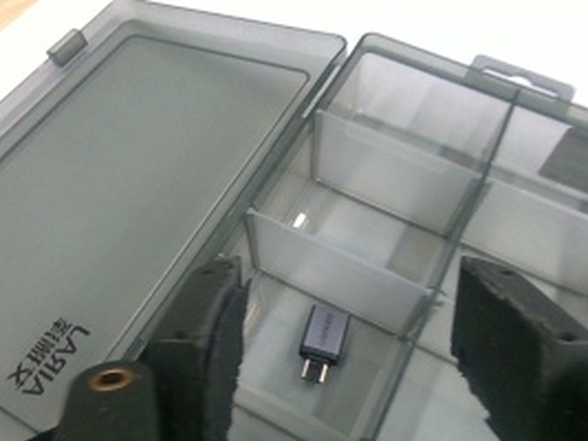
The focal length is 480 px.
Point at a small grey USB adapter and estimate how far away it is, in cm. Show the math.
Location: (327, 329)
Edges: (314, 379), (332, 307)
Size in pixels = √((332 − 314)² + (379 − 307)²) = 74 px
True size ≈ 2.7 cm
Depth = focal length × true size ÷ size in pixels = 480 × 2.7 ÷ 74 = 17.5 cm
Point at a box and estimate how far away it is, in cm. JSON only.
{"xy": [199, 137], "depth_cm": 21.5}
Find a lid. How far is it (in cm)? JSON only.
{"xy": [14, 265], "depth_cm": 18.5}
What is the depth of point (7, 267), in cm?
18.5
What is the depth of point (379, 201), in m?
0.197
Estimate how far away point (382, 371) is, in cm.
17.1
